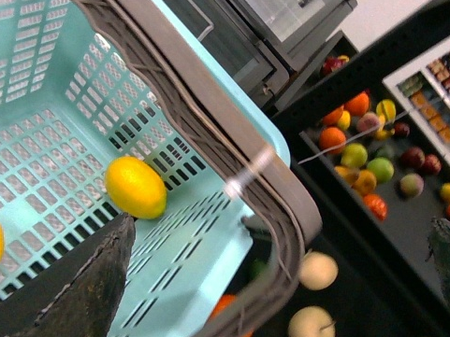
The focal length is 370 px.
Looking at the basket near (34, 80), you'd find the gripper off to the right in this shot.
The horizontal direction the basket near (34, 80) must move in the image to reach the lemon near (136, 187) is right.
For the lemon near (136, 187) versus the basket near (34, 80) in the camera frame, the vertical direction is down.
